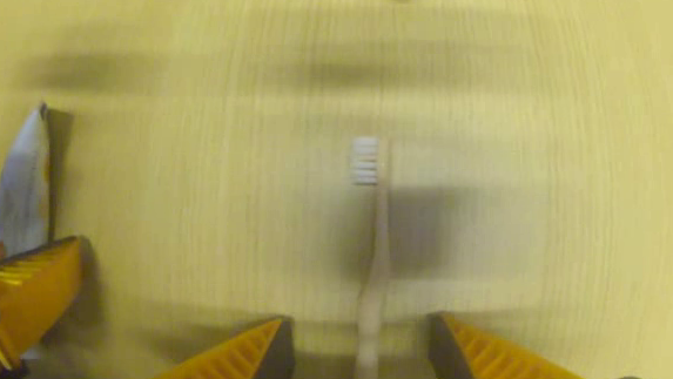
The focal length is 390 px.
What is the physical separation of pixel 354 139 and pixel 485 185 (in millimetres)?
61

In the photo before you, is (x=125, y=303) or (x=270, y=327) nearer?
(x=270, y=327)

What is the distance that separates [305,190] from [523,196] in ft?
0.31

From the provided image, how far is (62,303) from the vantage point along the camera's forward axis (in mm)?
136

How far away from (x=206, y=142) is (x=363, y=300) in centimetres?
10.6

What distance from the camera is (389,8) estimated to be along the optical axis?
0.17 m

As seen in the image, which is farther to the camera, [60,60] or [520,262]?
[60,60]

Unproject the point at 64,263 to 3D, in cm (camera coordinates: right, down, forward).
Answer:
(-12.8, 4.3, 14.1)

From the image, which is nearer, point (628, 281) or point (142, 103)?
point (628, 281)

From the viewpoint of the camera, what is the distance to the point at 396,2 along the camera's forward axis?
0.543ft

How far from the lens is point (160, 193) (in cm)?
16.8

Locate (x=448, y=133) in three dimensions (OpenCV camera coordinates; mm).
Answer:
(48, -27, 157)

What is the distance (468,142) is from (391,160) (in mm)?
35

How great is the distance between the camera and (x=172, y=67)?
0.571ft

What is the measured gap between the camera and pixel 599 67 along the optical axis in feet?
0.49

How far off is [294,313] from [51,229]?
152 mm

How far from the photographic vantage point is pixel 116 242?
6.62 inches

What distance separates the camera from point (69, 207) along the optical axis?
0.567 ft

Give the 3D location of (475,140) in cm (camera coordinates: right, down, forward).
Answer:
(6.0, -2.4, 15.6)

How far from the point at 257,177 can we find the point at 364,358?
0.331ft

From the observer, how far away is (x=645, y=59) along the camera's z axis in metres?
0.15
